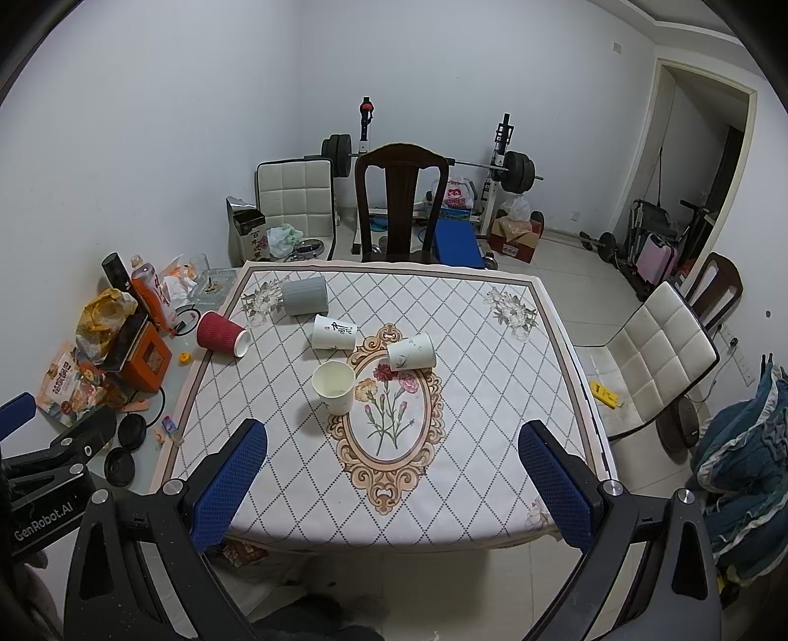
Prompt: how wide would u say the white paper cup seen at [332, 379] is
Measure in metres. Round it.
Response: 0.07 m

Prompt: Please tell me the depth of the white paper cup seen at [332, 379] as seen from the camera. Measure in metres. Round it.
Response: 0.53 m

